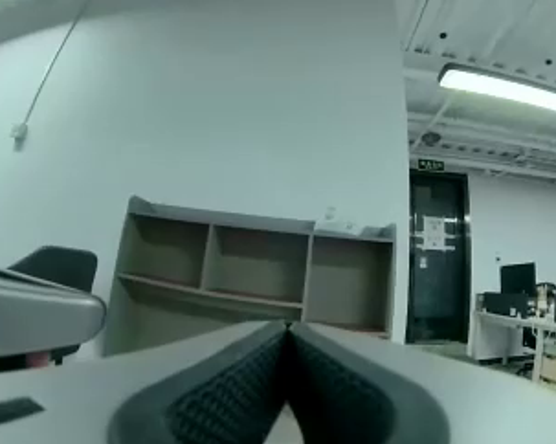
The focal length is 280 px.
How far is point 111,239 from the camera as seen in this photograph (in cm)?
101.7

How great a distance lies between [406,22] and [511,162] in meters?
2.823

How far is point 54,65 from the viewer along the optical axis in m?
1.253

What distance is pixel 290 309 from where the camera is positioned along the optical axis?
2.977ft

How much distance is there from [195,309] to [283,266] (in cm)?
34.2

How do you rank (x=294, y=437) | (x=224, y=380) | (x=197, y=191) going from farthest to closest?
(x=197, y=191), (x=294, y=437), (x=224, y=380)

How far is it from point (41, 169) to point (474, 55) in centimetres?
299.2

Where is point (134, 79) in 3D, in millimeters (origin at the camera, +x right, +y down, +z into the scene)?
(-694, -663, 1144)

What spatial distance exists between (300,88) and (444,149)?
3.028 meters

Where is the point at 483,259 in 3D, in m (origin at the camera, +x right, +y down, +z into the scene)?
(2.732, 0.561, 3.176)

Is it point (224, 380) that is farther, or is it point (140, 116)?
point (140, 116)

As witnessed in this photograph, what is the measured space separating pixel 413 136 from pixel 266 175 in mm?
2354

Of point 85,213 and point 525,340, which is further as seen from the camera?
point 525,340

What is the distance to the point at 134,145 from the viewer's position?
107.6 centimetres

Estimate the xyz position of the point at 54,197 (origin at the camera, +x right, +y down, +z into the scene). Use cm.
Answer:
(-103.1, -9.1, 108.7)

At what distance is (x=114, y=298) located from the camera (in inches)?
33.71

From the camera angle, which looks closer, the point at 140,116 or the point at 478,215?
the point at 140,116

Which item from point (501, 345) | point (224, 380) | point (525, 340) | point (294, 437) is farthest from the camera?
point (501, 345)

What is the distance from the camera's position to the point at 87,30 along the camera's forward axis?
4.186 feet

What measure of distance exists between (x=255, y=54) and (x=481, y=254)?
3721mm

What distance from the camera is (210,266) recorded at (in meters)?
0.860

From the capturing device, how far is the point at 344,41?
1.072m

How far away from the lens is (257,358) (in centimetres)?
8.8
